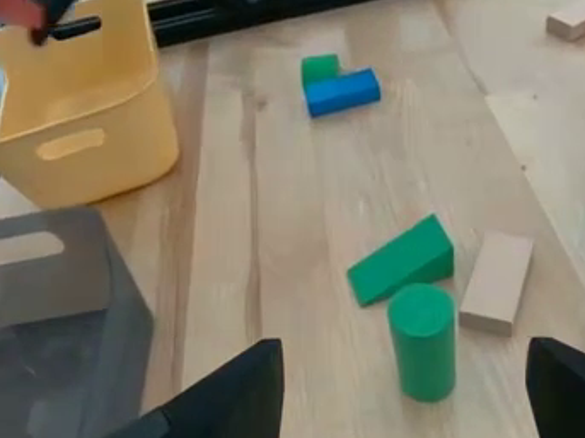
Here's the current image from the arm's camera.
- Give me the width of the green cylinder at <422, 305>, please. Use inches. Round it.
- Around 1 in, I'd say.
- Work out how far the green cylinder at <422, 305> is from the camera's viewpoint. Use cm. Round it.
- About 25 cm.
